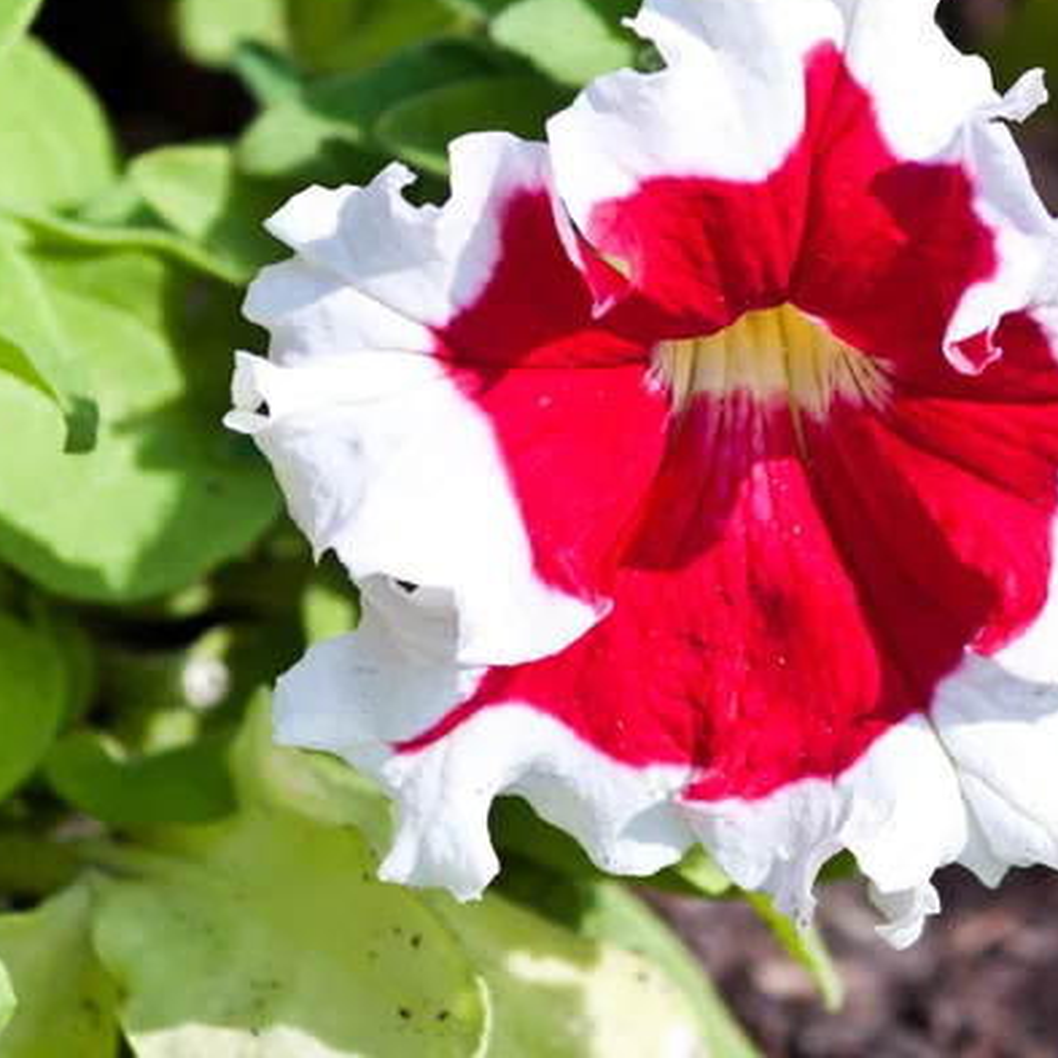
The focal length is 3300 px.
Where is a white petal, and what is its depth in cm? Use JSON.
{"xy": [399, 399], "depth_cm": 22.7}
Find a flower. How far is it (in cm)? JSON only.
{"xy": [771, 459], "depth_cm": 24.2}
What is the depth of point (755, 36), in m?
0.222
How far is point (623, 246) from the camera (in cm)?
22.5
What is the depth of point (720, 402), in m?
0.243
